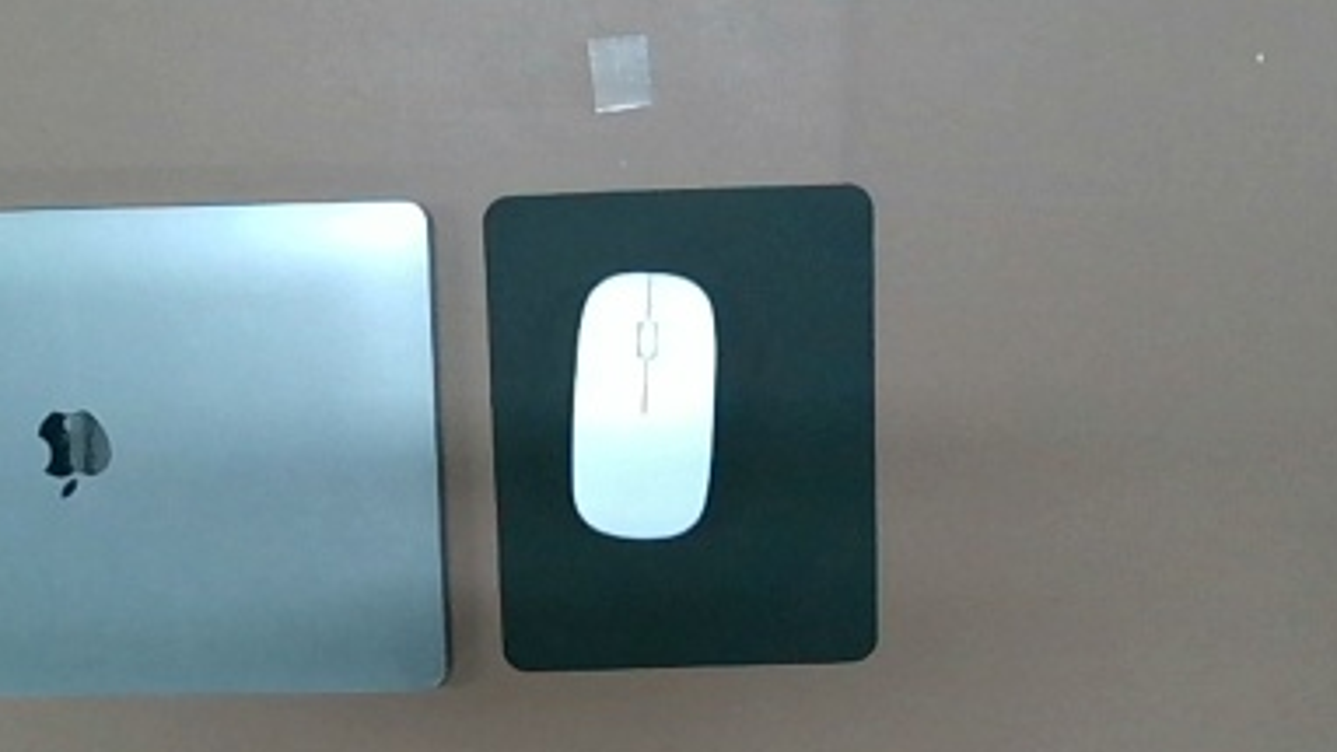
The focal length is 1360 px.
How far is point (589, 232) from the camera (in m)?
0.571
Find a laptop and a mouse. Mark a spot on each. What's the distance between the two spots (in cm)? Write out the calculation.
Laptop: pixel (85, 452), depth ≈ 57.6 cm
Mouse: pixel (645, 410), depth ≈ 58.0 cm
Offset across the image ≈ 23.9 cm
Depth offset = 58.0 − 57.6 = 0.4 cm
Straight-line distance = √(offset across the image² + depth offset²) = √(23.9² + 0.4²) = 23.9 cm
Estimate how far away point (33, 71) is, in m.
0.567
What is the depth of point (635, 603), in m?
0.590
